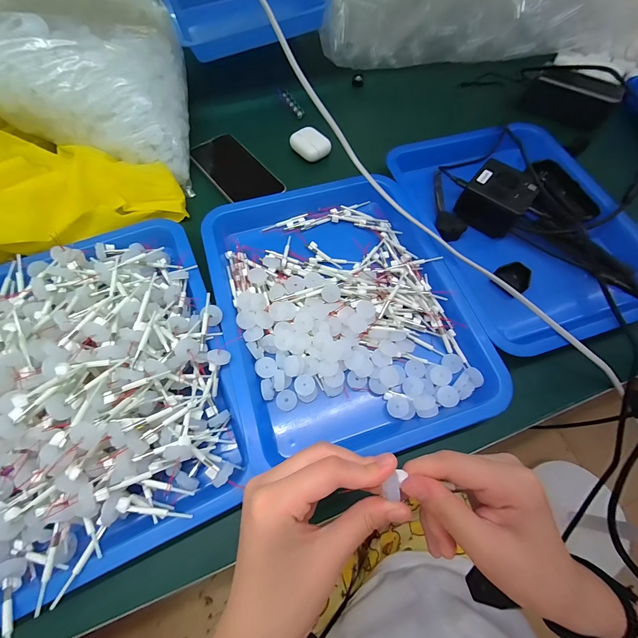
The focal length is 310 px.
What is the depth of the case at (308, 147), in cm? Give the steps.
Edge pixels: (295, 131), (325, 157)
Actual size ≈ 6.0 cm
Size in pixels = sqrt((325 - 295)^2 + (157 - 131)^2) = 40 px
Depth = focal length * actual size / size in pixels = 310 * 6.0 / 40 = 46.5 cm
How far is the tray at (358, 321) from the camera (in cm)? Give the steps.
Edge pixels: (330, 182), (387, 452)
Actual size ≈ 31.4 cm
Size in pixels = sqrt((387 - 330)^2 + (452 - 182)^2) = 276 px
Depth = focal length * actual size / size in pixels = 310 * 31.4 / 276 = 35.3 cm
